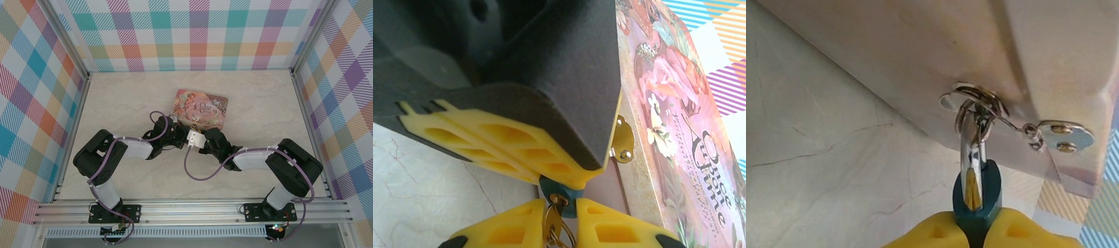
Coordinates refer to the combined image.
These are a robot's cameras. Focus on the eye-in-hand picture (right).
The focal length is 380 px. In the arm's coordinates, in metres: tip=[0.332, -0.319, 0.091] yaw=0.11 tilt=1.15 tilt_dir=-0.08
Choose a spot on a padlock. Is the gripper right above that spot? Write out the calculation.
Padlock: at (978, 193)
Where the gripper would land: (772, 154)
Error right in the picture ≈ 0.001 m
Error up in the picture ≈ 0.015 m (as if seen from straight overhead; perspective puts the point's pixel below the landing spot)
Picture right, in the arm's axes = (cos(yaw), sin(yaw)) = (cos(0.11), sin(0.11)) = (0.994, 0.110)
Picture up, in the arm's axes = (-sin(yaw), cos(yaw)) = (-0.110, 0.994)
Move = error right × picture right + error up × picture up = 0.001 × (0.994, 0.110) + 0.015 × (-0.110, 0.994) = (-0.001, 0.015) m
Target = tip + move = (0.332, -0.319) + (-0.001, 0.015) = (0.331, -0.304) m
Distance to move = √((-0.001)² + 0.015²) = 0.015 m
Lined up (within 0.02 m)? 0.015 < 0.02, so yes
